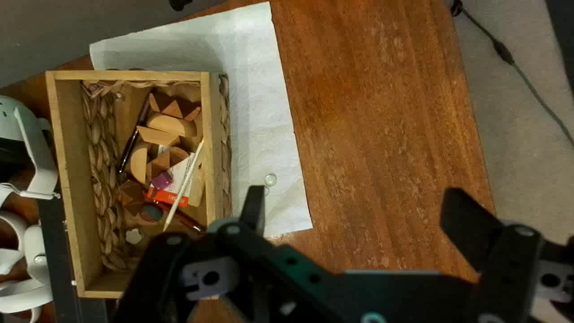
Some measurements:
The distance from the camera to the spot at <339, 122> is 497 mm.
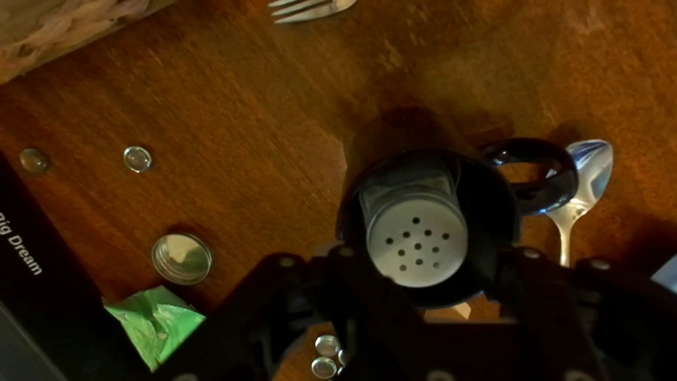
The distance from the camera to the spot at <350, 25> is 230 mm.
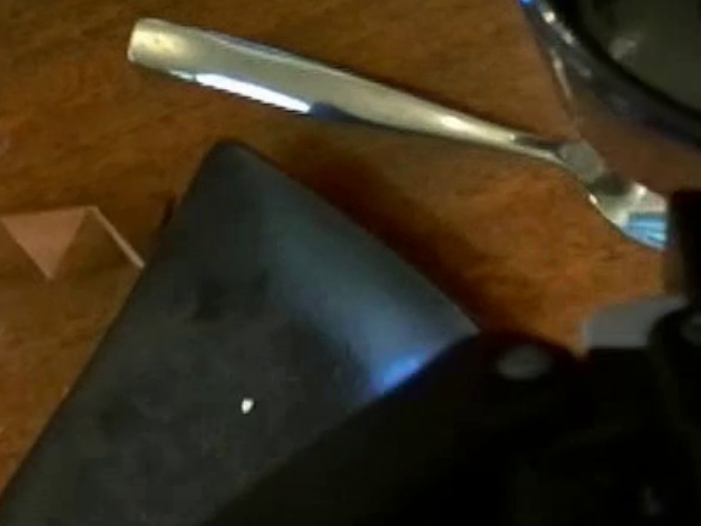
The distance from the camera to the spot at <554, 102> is 370 mm.
